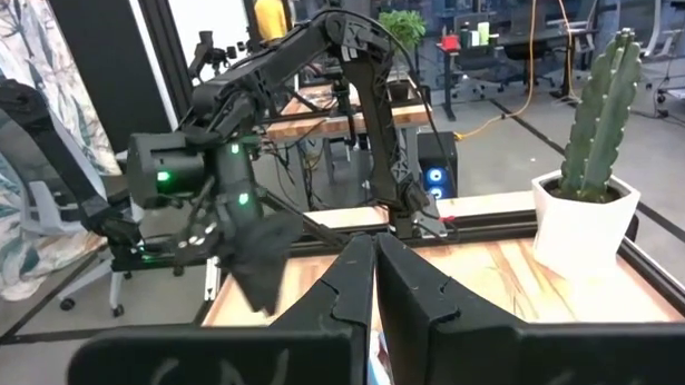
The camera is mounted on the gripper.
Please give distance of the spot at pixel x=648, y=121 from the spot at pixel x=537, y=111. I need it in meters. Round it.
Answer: about 0.99 m
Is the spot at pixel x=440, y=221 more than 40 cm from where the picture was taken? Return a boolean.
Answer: true
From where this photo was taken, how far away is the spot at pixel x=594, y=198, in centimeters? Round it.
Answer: about 55 cm
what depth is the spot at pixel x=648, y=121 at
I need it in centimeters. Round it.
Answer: about 328 cm
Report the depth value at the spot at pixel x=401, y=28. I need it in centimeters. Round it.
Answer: about 164 cm
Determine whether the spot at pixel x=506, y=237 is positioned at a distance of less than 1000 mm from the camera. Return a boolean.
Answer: true
